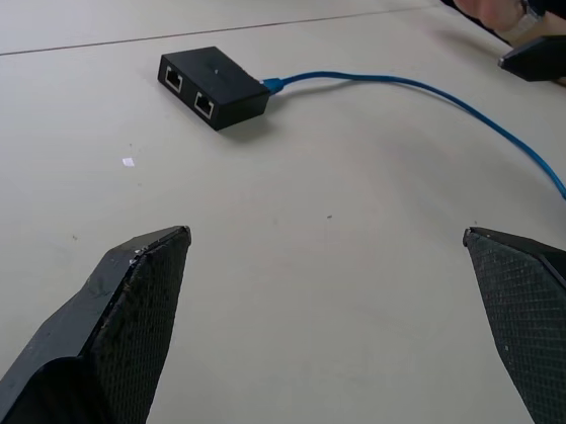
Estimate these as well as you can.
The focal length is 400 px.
Say how far the point at 496,238 is from the point at 527,257. (in millimeters) Digits only.
14
Which one is more in the foreground, the box at 214,86 or the point at 279,252?
point at 279,252
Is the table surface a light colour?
Yes, it is.
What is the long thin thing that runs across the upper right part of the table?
A blue cable
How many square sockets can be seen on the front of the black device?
There are two sockets.
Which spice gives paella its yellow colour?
Saffron
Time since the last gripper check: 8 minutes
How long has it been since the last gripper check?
8 minutes
Please give distance of the point at 279,252 from the box at 214,86. (in millimeters) Digits only.
115
